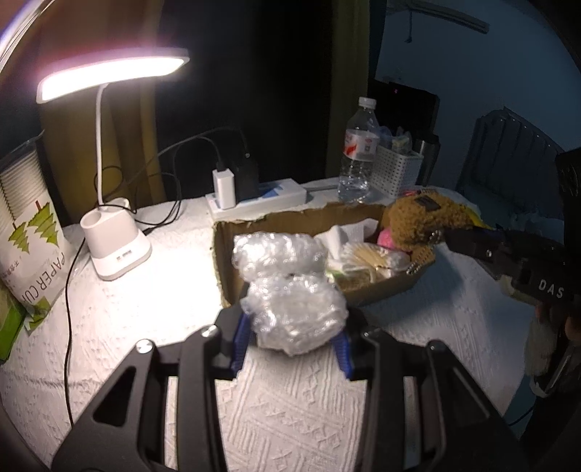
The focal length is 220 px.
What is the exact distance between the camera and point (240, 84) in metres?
0.652

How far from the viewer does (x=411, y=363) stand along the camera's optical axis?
0.062 m

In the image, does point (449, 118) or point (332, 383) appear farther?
point (449, 118)

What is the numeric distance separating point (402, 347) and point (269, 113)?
2.962 feet

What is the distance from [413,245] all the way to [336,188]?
0.383 meters

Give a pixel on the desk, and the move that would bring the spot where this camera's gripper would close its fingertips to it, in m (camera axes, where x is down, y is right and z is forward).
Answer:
[291,399], offset (0.120, 0.002, 0.035)

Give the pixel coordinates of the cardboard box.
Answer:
[227,254]

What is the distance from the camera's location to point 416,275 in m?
0.244

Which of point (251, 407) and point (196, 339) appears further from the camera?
point (251, 407)

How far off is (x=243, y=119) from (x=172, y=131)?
0.272 metres

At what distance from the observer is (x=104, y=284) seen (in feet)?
0.752

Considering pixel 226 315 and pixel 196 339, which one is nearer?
pixel 196 339

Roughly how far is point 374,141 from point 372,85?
1.394 m

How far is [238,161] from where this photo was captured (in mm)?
359

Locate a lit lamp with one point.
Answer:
(109, 69)

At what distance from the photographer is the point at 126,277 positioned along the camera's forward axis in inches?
9.82

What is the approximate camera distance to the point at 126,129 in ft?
1.155

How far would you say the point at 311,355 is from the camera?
206mm

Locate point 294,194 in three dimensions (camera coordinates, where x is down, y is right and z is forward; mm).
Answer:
(-76, 11, 425)

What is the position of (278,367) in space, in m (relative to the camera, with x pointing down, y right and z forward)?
(0.132, -0.010, 0.193)
